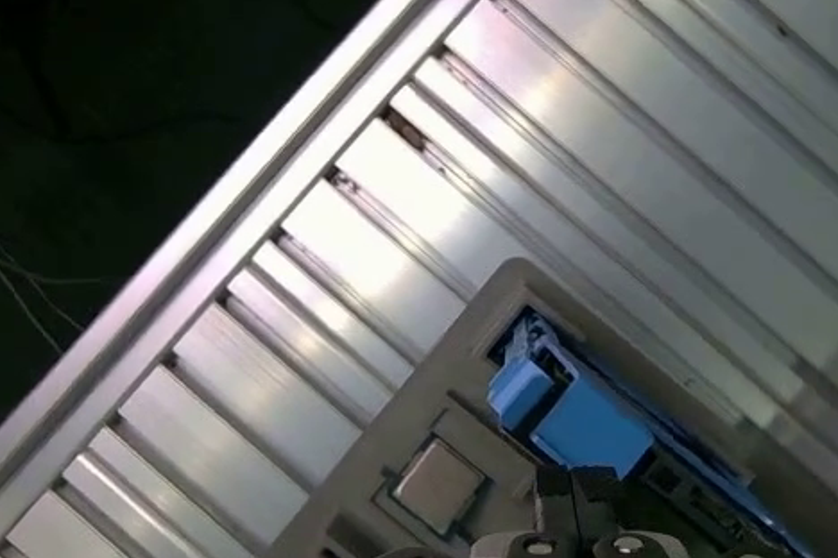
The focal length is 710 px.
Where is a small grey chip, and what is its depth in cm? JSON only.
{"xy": [434, 478], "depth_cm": 32.6}
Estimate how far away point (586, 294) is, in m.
0.35
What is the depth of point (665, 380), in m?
0.34
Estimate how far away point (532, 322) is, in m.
0.30
